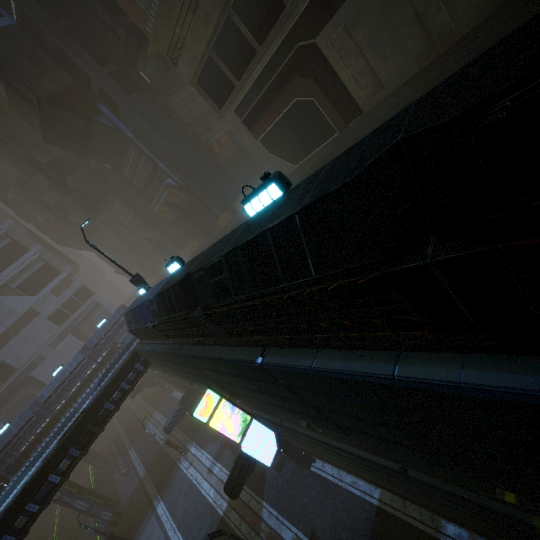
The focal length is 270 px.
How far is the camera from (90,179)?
108ft

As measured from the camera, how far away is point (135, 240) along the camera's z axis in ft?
133

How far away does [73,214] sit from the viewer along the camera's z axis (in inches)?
1658

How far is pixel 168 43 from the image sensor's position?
18656mm

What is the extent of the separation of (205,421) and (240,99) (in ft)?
61.5

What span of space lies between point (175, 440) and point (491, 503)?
32.0 m

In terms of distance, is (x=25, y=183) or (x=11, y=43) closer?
(x=11, y=43)

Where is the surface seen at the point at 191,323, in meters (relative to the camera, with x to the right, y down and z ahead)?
(-2.39, 1.62, 8.16)

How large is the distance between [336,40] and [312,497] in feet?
79.6

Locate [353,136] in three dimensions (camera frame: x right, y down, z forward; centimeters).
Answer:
(410, -661, 1334)

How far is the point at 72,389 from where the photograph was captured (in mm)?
27094

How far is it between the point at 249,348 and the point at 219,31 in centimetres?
1819

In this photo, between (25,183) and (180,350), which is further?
(25,183)

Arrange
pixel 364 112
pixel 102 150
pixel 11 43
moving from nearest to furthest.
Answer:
pixel 364 112 < pixel 11 43 < pixel 102 150

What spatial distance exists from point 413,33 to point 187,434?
36.6m

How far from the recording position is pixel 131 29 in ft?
68.4

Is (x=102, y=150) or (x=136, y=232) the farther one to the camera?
(x=136, y=232)

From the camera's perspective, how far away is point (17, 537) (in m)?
13.6

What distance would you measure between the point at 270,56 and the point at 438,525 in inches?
934

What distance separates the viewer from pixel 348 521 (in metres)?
13.3

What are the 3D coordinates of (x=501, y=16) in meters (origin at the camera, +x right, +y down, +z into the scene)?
(8.04, -8.80, 9.38)

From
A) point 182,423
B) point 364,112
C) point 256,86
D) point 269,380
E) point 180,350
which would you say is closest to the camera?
point 269,380

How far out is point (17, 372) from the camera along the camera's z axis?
143ft
